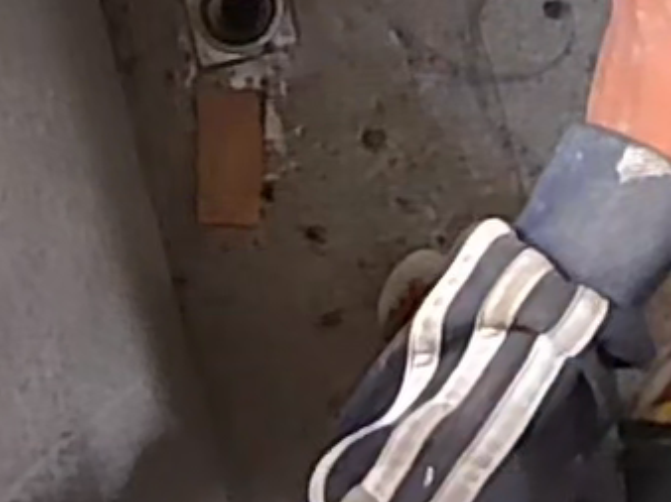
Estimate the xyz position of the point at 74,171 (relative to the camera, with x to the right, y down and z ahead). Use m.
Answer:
(-0.229, -0.069, 1.034)

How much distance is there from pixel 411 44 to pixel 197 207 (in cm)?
30.7

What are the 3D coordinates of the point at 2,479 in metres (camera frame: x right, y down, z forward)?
(-0.191, 0.131, 0.679)

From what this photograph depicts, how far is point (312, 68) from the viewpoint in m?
1.36

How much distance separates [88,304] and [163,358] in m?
0.36

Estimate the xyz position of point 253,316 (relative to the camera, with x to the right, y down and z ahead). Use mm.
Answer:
(-95, 75, 1379)

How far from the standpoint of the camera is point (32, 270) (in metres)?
0.84

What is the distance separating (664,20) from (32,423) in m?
0.52

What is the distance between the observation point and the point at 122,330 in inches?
41.80

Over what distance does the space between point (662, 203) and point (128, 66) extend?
1.03m

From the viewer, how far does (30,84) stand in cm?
94.5

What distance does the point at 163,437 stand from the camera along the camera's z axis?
1173mm

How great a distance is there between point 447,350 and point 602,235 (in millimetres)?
61

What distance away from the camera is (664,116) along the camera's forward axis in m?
0.38

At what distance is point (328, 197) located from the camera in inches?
54.11

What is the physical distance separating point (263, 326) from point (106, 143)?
29.2 cm

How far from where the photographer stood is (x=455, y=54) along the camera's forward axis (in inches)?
53.74

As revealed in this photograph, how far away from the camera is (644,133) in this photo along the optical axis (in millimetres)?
383
